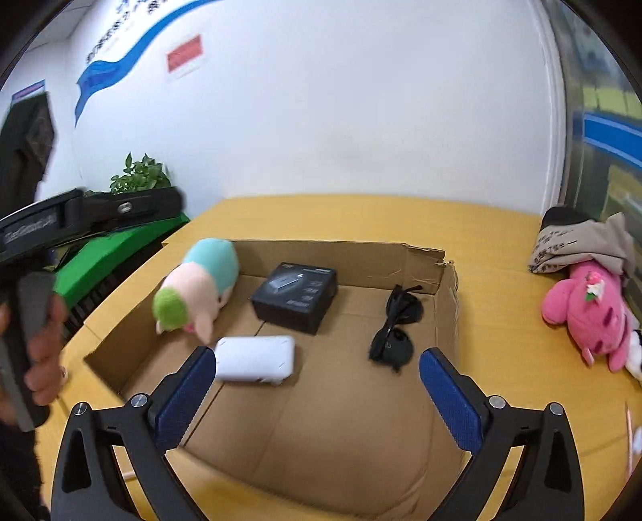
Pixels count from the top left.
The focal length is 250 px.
<question>What's the extra depth of the green block @ (116, 253) beyond the spot at pixel (415, 292) (cm)? Just the number.</question>
<answer>40.5</answer>
<question>Need depth of the green plant @ (138, 176) from the camera. I need it in cm. Just the number.</question>
<answer>93.7</answer>
<question>Say which is more distant from the camera: the black carton @ (295, 296) or the white case @ (255, 359).</question>
<answer>black carton</answer>
<question>Tell me if the spot at pixel (345, 83) is beyond 30 cm from the camera. (Y/N)</question>
<answer>Y</answer>
<question>If you measured from the camera, would the spot at pixel (246, 349) or the spot at pixel (395, 103) be closer?</question>
<answer>spot at pixel (246, 349)</answer>
<question>I need to know which of the open cardboard box @ (341, 255) and the spot at pixel (450, 106) is farther from the camera.</question>
<answer>spot at pixel (450, 106)</answer>
<question>Give me the range from the camera to the spot at pixel (161, 228). I need it in cm. Just the number.</question>
<answer>104.9</answer>
<question>Please estimate how far the green block @ (116, 253) lies from the spot at pixel (161, 228). I need it in cm. Just the number.</question>
<answer>28.3</answer>
